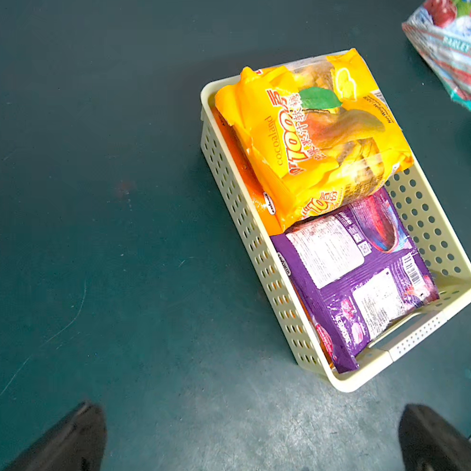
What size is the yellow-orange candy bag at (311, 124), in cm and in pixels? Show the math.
Actual span ≈ 13.2 cm
Edge pixels: (281, 66), (352, 201)
Span in the image = √((352 − 281)² + (201 − 66)²) = 153 px
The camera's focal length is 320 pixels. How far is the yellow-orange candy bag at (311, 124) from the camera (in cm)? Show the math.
Distance from the camera = focal length × actual span ÷ span in the image = 320 × 13.2 ÷ 153 = 27.6 cm
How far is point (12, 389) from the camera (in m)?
0.27
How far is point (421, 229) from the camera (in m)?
0.38
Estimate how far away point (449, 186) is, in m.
0.47
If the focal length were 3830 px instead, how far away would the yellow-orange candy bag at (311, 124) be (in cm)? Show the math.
Distance from the camera = focal length × actual span ÷ span in the image = 3830 × 13.2 ÷ 153 = 330.4 cm
